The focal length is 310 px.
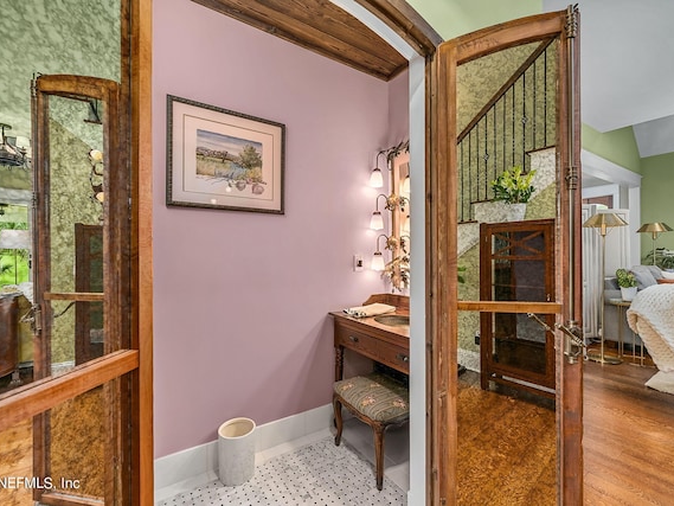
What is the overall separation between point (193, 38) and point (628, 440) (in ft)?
12.3

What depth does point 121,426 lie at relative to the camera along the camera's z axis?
0.69 m

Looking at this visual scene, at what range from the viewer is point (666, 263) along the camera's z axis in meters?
4.98

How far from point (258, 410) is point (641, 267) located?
5206mm

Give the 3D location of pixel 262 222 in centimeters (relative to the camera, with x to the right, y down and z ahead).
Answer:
(-49, -20, 204)

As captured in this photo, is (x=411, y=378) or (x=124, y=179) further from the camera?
(x=411, y=378)

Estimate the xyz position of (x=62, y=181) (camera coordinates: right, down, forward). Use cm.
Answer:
(-57, -15, 63)

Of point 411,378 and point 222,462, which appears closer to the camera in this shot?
point 411,378

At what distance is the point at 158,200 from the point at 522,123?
179cm

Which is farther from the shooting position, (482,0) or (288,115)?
(288,115)

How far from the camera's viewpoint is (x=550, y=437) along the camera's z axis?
4.10ft

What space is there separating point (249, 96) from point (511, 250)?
5.80ft

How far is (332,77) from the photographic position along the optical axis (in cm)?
237

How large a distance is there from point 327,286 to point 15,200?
1.90 metres

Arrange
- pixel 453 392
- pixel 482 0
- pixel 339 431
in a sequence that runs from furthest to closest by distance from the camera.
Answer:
pixel 339 431, pixel 482 0, pixel 453 392

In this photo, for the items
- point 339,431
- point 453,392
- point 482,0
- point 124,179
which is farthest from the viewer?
point 339,431

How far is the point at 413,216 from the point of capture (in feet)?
4.46

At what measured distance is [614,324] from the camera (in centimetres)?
416

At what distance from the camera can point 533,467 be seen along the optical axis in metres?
1.34

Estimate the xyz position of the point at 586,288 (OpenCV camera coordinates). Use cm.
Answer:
(357, 51, 458)

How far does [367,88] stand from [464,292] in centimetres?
201

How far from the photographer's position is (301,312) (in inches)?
87.0

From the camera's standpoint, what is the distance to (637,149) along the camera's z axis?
5.33 meters
